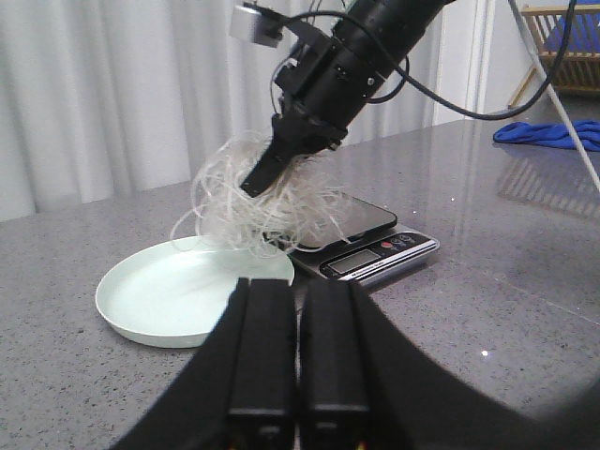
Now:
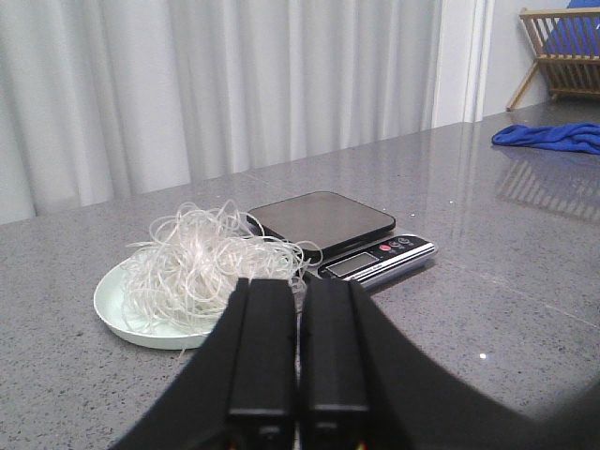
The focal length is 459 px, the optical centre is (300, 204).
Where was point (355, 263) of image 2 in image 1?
[357, 261]
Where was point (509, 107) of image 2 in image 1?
[510, 104]
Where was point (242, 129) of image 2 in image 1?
[243, 126]
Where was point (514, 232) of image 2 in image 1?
[515, 229]
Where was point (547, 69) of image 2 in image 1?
[548, 67]
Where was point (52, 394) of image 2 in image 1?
[53, 390]
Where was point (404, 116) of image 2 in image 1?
[405, 114]
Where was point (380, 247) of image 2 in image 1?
[381, 244]
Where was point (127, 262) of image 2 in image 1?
[131, 259]
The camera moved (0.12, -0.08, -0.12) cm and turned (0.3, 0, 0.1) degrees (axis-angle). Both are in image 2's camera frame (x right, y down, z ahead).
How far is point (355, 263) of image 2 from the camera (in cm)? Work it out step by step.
In image 1: (357, 261)
Lens distortion: small
Without the rotation = (357, 261) rotated by (-0.3, 0, -0.1) degrees = (357, 263)
Shift in x = 357 − 355 = 2 px, too small to triangulate
Depth by eye ≈ 46.3 cm
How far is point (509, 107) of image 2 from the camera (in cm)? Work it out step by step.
In image 1: (510, 104)
Lens distortion: small
Without the rotation = (510, 104) rotated by (-0.3, 0, -0.1) degrees = (510, 106)
Shift in x = 510 − 509 = 1 px, too small to triangulate
Depth by eye ≈ 136.4 cm
